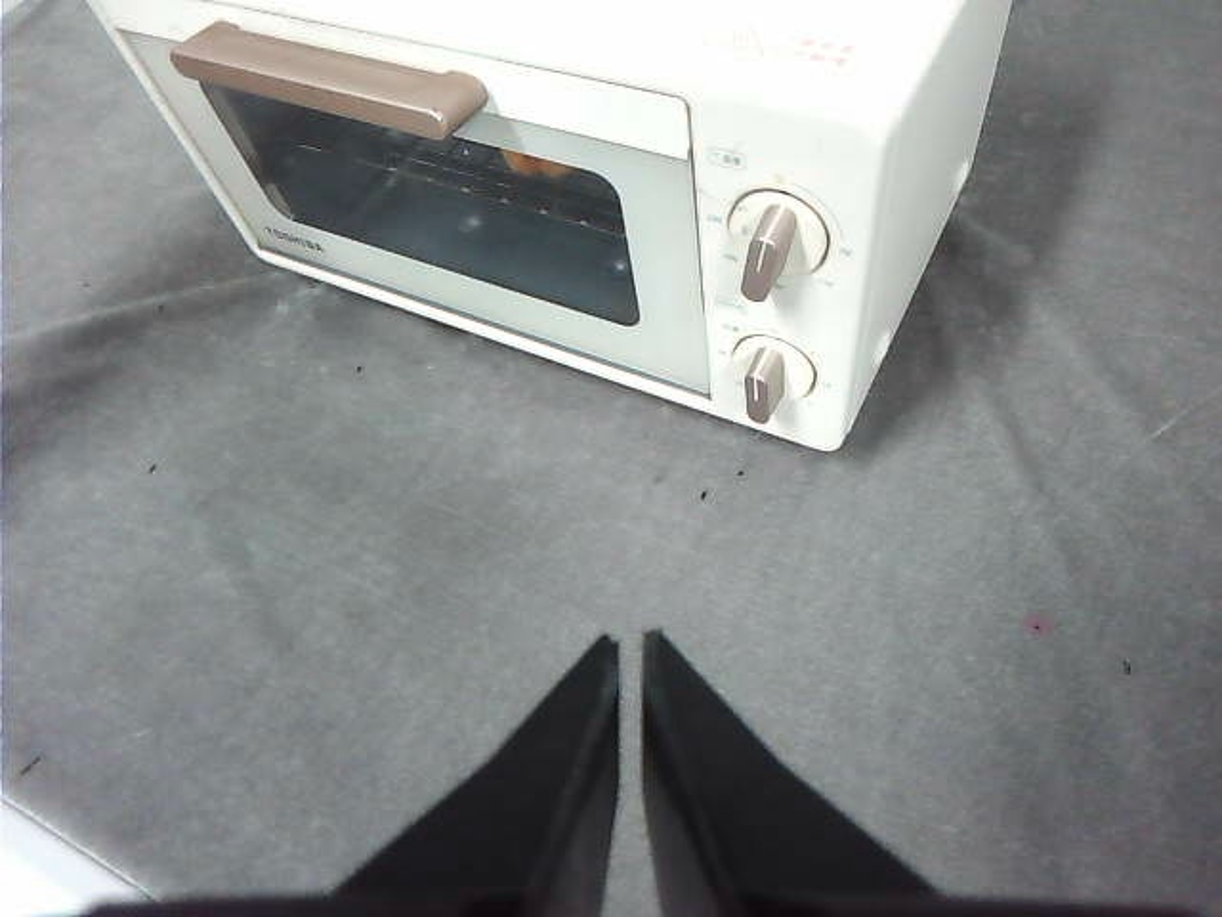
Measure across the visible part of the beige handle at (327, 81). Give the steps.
Physical span ≈ 2.4 cm
Edges: (322, 109), (334, 51)
Apparent span = sqrt((334 - 322)^2 + (109 - 51)^2) = 59 px
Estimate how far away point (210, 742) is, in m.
0.387
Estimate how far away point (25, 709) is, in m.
0.406
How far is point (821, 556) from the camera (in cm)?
40.0
